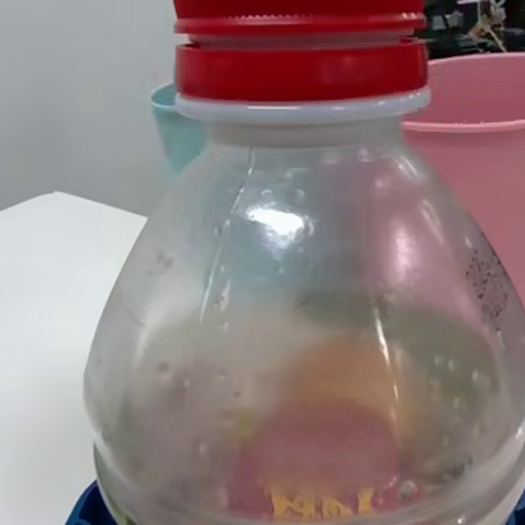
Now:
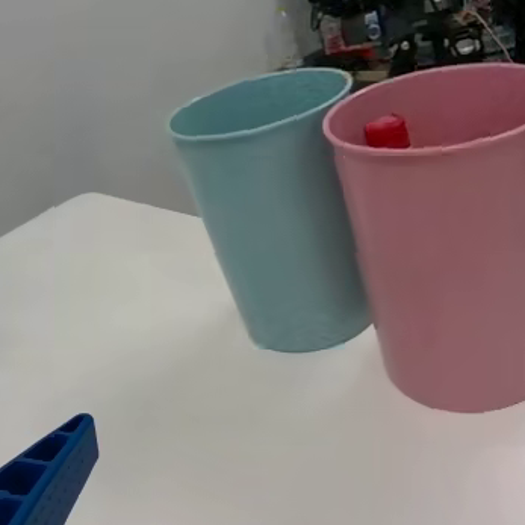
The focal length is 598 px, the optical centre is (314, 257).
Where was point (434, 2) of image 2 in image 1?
[446, 18]
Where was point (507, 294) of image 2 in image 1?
out of view
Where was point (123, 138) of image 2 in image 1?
[99, 145]
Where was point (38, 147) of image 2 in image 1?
[6, 145]
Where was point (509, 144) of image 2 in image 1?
out of view
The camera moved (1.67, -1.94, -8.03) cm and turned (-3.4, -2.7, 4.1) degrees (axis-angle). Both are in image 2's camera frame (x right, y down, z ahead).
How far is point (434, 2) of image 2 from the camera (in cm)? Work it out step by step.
In image 1: (446, 18)
Lens distortion: small
Corrected for the turn = (446, 18) rotated by (3.4, 2.7, -4.1) degrees = (460, -37)
Disparity in y = -37 - 2 = -39 px
Pixels from centre = -37 - 257 = -294 px
Depth = (focal length * move down - pixels from centre * move ahead) / disparity = (598 * (-1.94) - (-294) * (-8.03)) / (-39) = (-1160.12 - 2360.82) / (-39) = -3520.94 / (-39) = 90.3 cm
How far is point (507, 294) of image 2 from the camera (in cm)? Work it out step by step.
In image 1: out of view, so can't triangulate
Estimated depth ~ 39.2 cm
